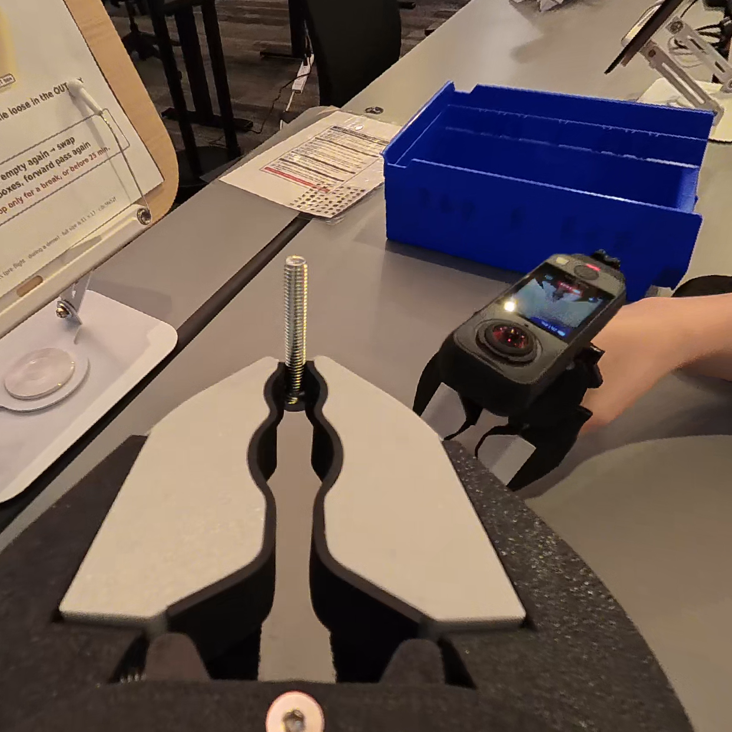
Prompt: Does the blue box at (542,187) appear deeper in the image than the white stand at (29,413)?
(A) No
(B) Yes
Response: (B) Yes

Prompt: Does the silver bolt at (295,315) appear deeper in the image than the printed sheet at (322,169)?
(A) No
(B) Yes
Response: (A) No

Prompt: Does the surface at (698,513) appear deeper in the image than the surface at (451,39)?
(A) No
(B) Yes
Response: (A) No

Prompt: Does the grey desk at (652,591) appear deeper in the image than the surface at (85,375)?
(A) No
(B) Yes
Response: (A) No

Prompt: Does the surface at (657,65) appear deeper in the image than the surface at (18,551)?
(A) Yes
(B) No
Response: (A) Yes

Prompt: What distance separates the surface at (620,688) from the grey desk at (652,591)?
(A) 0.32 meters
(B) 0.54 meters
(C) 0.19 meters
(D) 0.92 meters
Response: (A) 0.32 meters

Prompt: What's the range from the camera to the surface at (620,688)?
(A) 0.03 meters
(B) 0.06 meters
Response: (B) 0.06 meters

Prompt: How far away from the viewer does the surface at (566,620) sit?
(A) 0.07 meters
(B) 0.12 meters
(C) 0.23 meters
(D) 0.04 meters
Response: (A) 0.07 meters

